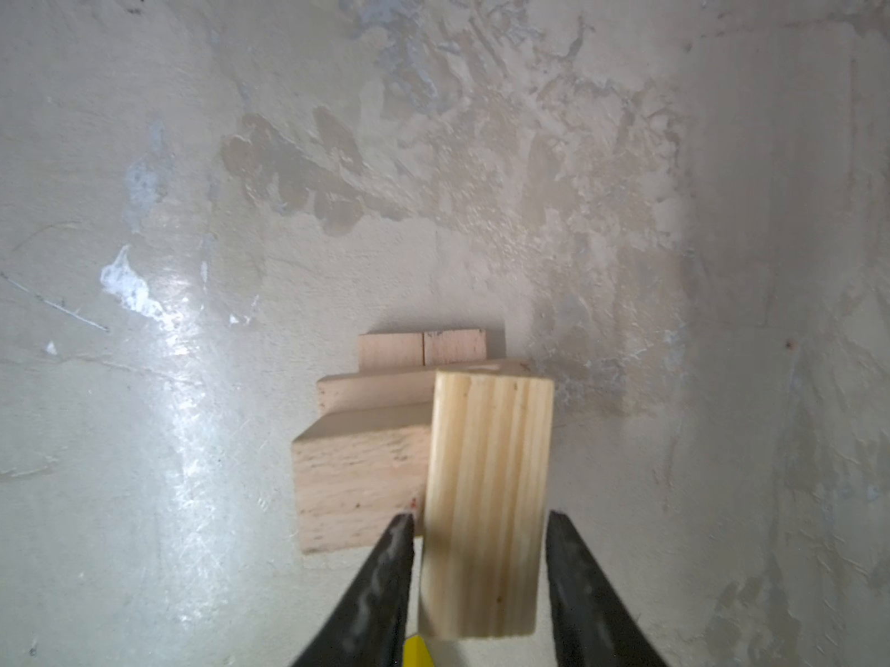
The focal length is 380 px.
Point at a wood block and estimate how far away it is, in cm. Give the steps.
Position in the image: (492, 422)
Edge pixels: (426, 503), (543, 512)
Size in the image = √((543 − 426)² + (512 − 503)²) = 117 px
True size ≈ 2.7 cm
Distance from the camera = focal length × true size ÷ size in the image = 380 × 2.7 ÷ 117 = 8.8 cm
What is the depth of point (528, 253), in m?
0.166
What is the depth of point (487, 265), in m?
0.164
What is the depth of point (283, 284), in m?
0.153
